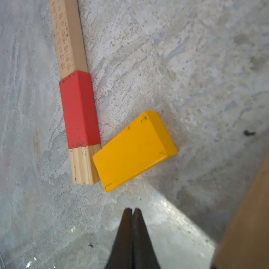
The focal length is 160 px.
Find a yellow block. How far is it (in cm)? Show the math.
Location: (133, 151)
Endpoints: (120, 132), (143, 172)
Apparent size = sqrt((143 - 120)**2 + (172 - 132)**2) = 46 px
Real size ~ 2.8 cm
Depth = focal length * real size / apparent size = 160 * 2.8 / 46 = 9.7 cm
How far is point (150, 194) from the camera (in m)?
0.114
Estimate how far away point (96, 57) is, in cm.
14.0
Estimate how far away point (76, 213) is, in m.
0.170
